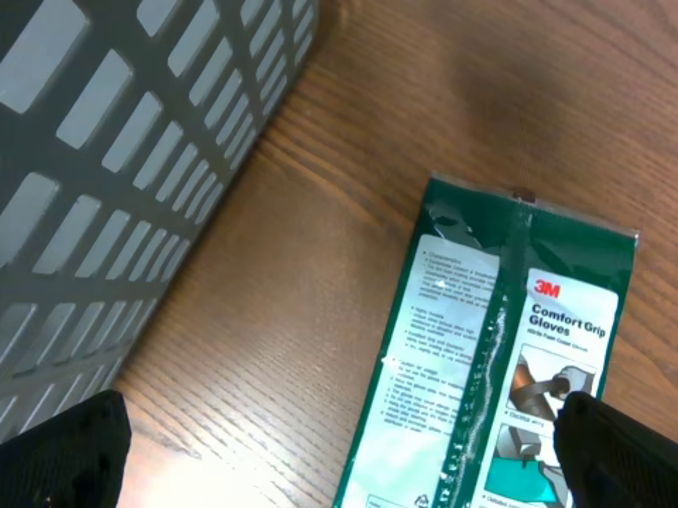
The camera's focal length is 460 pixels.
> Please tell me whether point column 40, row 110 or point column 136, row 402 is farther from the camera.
Of point column 40, row 110 and point column 136, row 402, the one sitting further away is point column 136, row 402.
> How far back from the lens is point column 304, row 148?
From where the picture was taken, point column 304, row 148 is about 30.9 cm away.
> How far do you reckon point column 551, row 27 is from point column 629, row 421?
Point column 551, row 27 and point column 629, row 421 are 32.1 cm apart.
